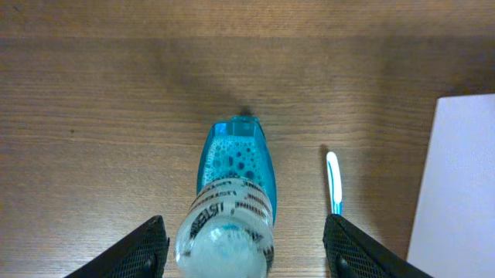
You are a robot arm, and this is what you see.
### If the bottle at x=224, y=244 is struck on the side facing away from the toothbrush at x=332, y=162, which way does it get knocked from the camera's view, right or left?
right

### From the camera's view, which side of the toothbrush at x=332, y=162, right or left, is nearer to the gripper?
left

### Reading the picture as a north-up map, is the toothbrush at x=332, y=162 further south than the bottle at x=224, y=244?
no

